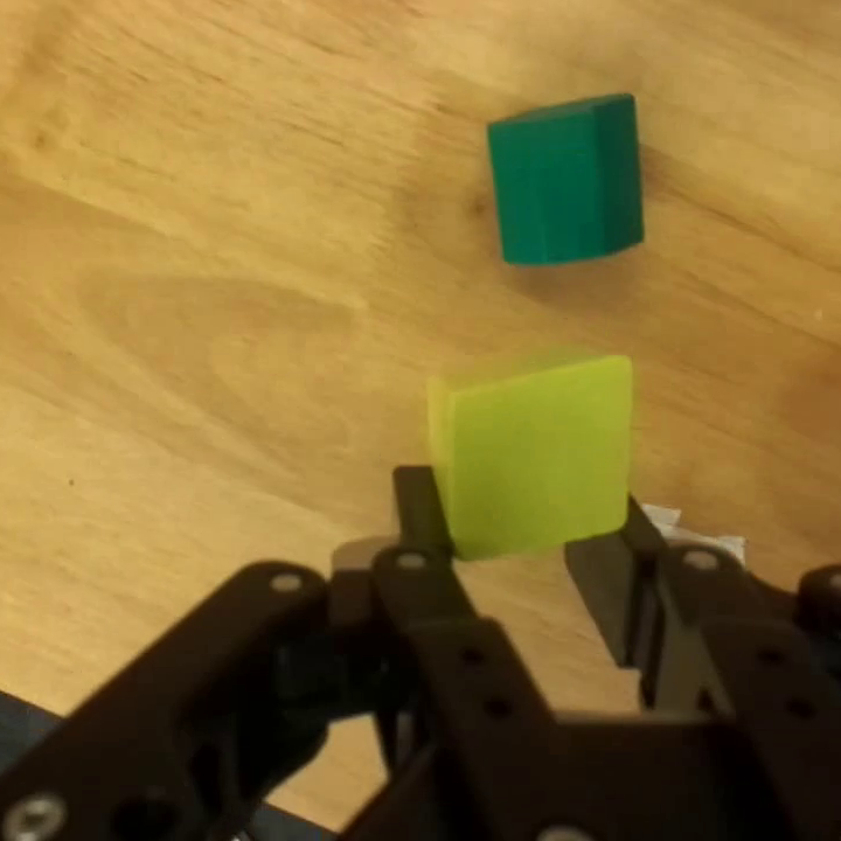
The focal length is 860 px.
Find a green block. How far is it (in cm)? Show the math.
Pixel: (569, 180)
Endpoints: (559, 105), (577, 261)
Size in pixels = √((577 - 559)² + (261 - 105)²) = 157 px
Real size ≈ 3.9 cm
Distance = focal length · real size / size in pixels = 860 · 3.9 / 157 = 21.4 cm
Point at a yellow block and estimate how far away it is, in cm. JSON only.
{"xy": [541, 456], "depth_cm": 14.4}
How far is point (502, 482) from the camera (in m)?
0.145
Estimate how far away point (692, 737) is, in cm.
9.3
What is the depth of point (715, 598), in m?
0.117
